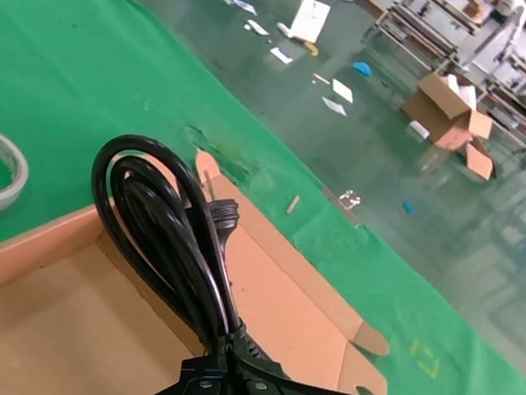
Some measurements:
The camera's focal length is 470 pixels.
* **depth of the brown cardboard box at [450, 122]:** 3674 millimeters.
